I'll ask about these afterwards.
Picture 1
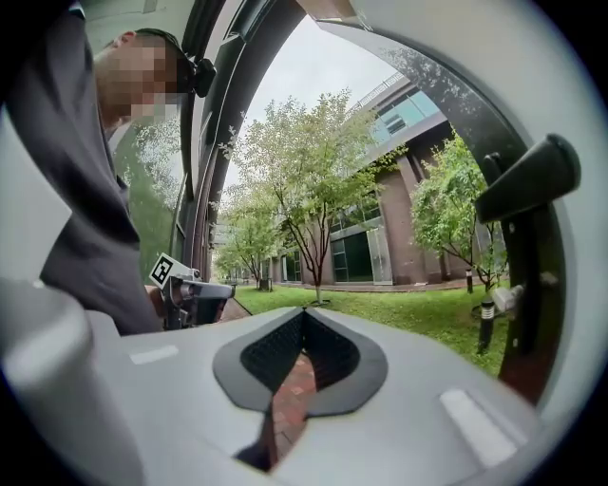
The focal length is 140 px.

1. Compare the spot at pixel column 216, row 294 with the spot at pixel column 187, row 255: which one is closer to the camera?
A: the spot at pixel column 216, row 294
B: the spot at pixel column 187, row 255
A
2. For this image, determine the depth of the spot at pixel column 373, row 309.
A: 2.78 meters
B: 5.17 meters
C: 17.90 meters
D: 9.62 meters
A
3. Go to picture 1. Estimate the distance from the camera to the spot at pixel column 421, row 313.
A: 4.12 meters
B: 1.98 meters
B
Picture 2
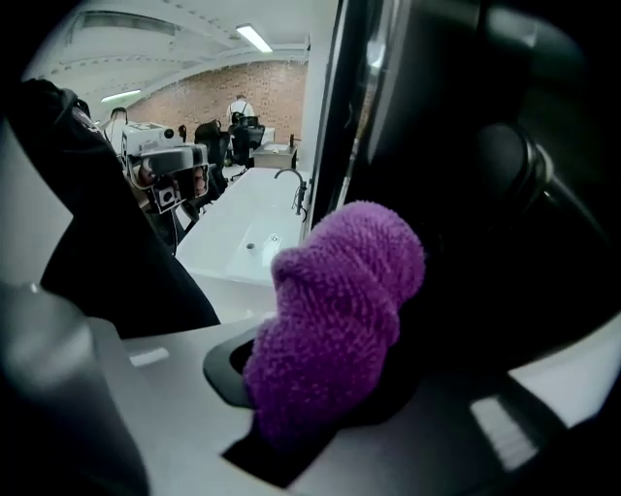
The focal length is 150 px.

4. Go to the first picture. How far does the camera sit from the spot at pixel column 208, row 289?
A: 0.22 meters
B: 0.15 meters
A
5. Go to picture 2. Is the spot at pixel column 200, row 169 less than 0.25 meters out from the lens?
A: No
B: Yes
B
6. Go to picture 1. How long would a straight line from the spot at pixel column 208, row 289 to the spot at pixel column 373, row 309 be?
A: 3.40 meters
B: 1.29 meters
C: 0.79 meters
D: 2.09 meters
A
